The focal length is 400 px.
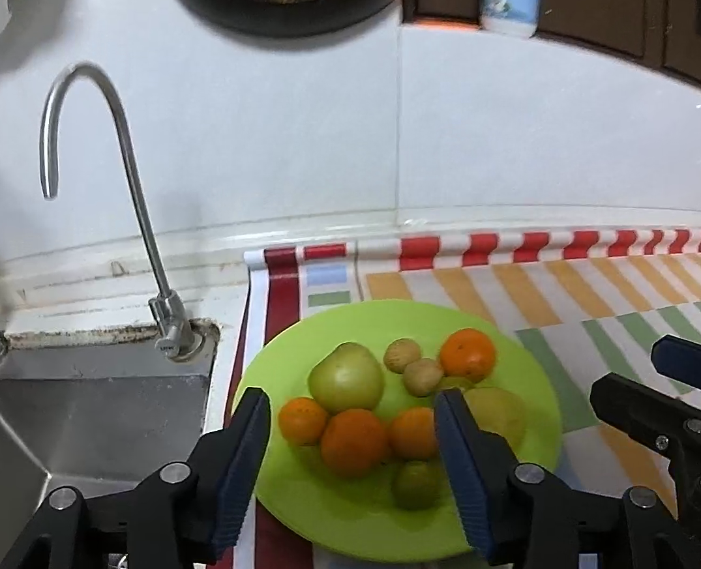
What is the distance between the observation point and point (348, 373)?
0.799ft

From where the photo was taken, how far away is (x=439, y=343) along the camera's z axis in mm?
312

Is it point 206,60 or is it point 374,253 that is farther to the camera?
point 374,253

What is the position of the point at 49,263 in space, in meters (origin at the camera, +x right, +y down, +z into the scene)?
(-0.359, -0.028, 0.380)

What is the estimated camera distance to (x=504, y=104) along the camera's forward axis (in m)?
0.353

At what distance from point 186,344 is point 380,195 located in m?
0.238

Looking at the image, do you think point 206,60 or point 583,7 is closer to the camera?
point 206,60

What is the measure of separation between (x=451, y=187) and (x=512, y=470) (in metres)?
0.362

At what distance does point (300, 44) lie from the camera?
30.5 centimetres

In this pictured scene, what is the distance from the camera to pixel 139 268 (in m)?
0.393

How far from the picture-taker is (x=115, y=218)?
1.218 ft

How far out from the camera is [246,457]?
91 mm

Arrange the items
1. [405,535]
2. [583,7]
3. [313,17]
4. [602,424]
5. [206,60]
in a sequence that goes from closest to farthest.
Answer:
[405,535] → [602,424] → [313,17] → [206,60] → [583,7]

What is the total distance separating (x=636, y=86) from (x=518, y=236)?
0.250 metres

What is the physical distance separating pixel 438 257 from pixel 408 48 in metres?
0.217

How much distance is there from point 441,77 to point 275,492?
36.2 centimetres

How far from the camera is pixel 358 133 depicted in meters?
0.359

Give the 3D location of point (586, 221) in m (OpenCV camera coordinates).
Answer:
(0.293, -0.081, 0.433)

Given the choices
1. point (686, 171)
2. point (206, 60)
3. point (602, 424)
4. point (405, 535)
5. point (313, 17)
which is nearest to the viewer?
point (405, 535)

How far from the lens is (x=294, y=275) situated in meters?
0.414

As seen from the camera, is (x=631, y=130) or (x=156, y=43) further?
(x=631, y=130)

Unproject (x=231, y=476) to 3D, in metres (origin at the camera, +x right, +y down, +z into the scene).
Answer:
(-0.027, 0.043, 0.080)

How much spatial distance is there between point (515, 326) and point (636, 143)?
30.3 cm
